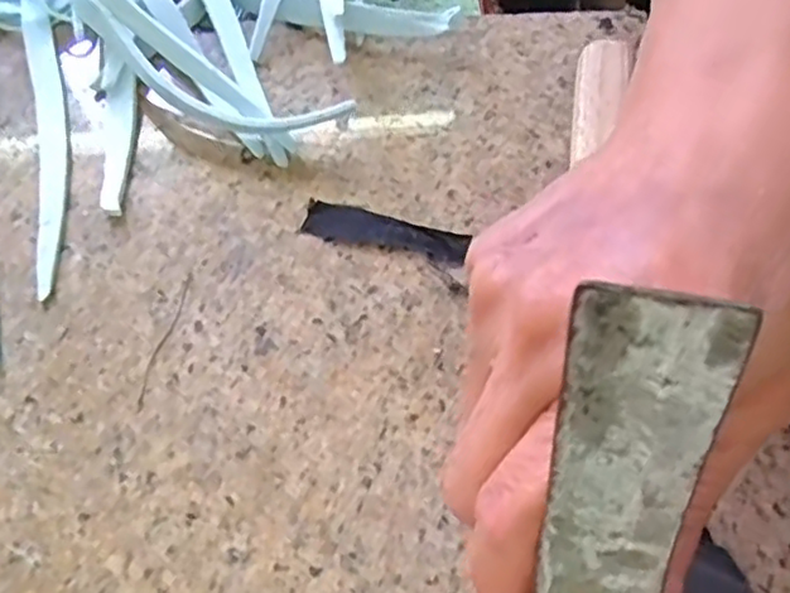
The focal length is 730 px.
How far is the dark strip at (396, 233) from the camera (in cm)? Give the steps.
Opposite edges: (306, 217), (467, 249)
Real size ≈ 6.2 cm
Apparent size = √((467 − 306)² + (249 − 217)²) = 164 px
Depth = focal length × real size ÷ apparent size = 730 × 6.2 ÷ 164 = 27.6 cm
